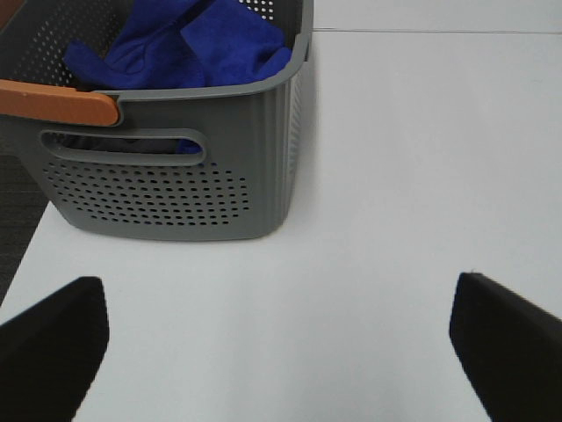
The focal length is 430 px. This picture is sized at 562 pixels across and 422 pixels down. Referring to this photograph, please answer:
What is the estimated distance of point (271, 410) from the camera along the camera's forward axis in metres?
0.330

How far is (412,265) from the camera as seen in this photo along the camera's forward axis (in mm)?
411

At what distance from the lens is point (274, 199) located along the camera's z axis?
392mm

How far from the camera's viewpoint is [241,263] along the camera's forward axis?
0.414 meters

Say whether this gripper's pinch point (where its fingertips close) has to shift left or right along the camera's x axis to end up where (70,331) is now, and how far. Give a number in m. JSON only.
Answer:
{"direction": "left", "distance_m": 0.048}

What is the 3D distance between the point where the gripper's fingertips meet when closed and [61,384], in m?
0.055

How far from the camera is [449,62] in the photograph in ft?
2.069

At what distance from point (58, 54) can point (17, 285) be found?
23.5 cm

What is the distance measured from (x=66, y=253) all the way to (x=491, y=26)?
2.254 ft

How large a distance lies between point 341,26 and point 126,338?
559 millimetres

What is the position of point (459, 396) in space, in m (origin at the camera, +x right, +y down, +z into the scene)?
(0.138, 0.156, 0.335)

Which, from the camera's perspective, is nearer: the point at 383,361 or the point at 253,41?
the point at 383,361

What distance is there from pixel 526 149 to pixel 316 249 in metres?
0.286

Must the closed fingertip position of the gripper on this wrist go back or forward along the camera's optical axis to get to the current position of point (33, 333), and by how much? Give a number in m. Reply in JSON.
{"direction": "back", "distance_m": 0.034}

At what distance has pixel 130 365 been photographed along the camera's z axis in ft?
1.160

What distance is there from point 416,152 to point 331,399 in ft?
0.972

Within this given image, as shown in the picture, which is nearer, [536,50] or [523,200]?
[523,200]

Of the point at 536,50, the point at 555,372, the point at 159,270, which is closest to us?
the point at 555,372

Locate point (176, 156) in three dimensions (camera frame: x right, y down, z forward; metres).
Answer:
(-0.077, -0.026, 0.328)

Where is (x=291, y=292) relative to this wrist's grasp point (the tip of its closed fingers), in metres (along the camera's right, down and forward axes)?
(0.012, 0.059, 0.273)

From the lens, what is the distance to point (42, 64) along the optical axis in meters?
0.429

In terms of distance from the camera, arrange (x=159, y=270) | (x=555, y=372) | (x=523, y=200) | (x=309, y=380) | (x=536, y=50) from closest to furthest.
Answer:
(x=555, y=372) < (x=309, y=380) < (x=159, y=270) < (x=523, y=200) < (x=536, y=50)

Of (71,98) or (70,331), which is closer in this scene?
(70,331)

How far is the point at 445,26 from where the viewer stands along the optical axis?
69.6cm

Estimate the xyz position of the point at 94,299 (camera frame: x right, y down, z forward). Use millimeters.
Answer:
(-47, 27, 112)

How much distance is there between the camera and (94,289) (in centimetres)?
11.2

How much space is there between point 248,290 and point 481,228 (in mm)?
241
